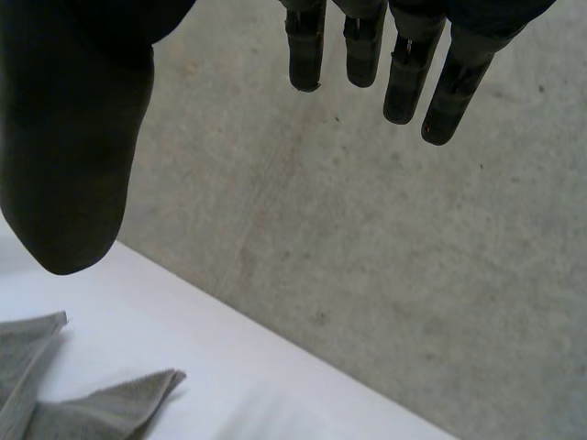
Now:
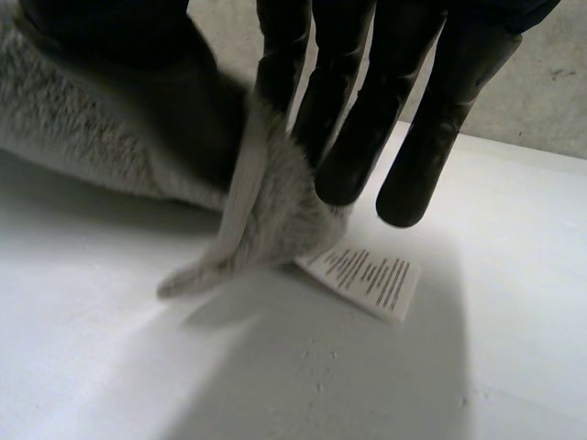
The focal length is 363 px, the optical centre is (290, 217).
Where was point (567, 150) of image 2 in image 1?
[433, 419]
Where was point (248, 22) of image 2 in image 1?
[204, 231]
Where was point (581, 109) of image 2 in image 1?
[444, 389]
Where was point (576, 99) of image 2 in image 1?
[442, 380]
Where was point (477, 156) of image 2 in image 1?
[356, 425]
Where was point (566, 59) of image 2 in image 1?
[437, 348]
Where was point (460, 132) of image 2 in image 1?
[355, 378]
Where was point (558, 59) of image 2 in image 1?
[431, 346]
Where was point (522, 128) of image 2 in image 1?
[402, 390]
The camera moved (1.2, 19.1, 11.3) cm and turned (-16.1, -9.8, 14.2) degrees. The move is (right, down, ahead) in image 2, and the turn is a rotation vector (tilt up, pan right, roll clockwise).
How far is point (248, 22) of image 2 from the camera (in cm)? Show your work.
In image 1: (204, 231)
Lens distortion: small
Corrected for the turn = (204, 231) rotated by (16.1, 9.8, -14.2) degrees = (260, 142)
Parallax in y = 142 − 22 = 120 px
Pixels from centre = 142 − 217 = -75 px
Depth = (focal length × move down − pixels from centre × move ahead) / parallax = (363 × 19.1 − (-75) × 11.3) / 120 = (6933.3 − (-847.5)) / 120 = 7780.8 / 120 = 64.8 cm
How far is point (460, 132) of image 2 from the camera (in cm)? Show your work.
In image 1: (355, 378)
Lens distortion: small
Corrected for the turn = (355, 378) rotated by (16.1, 9.8, -14.2) degrees = (439, 245)
Parallax in y = 245 − 132 = 113 px
Pixels from centre = 245 − 217 = 28 px
Depth = (focal length × move down − pixels from centre × move ahead) / parallax = (363 × 19.1 − 28 × 11.3) / 113 = (6933.3 − 316.4) / 113 = 6616.9 / 113 = 58.6 cm
